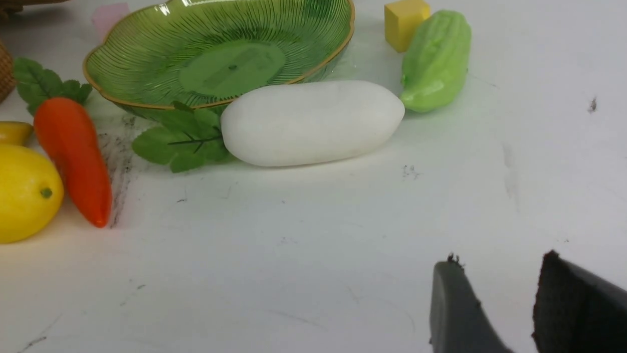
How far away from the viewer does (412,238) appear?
0.272 meters

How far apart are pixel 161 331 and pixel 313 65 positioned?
0.275 meters

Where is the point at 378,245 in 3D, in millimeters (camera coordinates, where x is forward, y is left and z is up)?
(272, -39, -41)

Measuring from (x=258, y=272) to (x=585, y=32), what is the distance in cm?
36.3

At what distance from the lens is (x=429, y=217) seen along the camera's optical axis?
0.281 m

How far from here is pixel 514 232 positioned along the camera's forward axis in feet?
0.867

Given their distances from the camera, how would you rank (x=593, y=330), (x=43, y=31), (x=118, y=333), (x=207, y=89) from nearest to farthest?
1. (x=593, y=330)
2. (x=118, y=333)
3. (x=207, y=89)
4. (x=43, y=31)

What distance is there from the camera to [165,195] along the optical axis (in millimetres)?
331

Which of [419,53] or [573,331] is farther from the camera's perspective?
[419,53]

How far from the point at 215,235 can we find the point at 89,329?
3.43 inches

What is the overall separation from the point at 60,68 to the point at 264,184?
32.9 centimetres

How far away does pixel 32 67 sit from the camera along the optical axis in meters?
0.402

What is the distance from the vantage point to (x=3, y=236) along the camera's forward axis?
0.971 feet

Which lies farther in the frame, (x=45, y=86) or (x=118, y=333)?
(x=45, y=86)

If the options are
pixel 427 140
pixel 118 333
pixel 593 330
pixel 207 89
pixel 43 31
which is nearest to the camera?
pixel 593 330

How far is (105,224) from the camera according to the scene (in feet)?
1.002

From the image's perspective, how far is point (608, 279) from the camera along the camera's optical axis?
0.768 feet

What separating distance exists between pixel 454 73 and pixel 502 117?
0.164 ft

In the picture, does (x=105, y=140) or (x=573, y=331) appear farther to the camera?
(x=105, y=140)

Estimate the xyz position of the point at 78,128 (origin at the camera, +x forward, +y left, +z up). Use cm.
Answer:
(35.3, 17.9, 3.6)

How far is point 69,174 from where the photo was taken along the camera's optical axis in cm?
32.4

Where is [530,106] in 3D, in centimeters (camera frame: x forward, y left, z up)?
(34.7, -16.5, 5.3)

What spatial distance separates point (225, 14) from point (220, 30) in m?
0.019
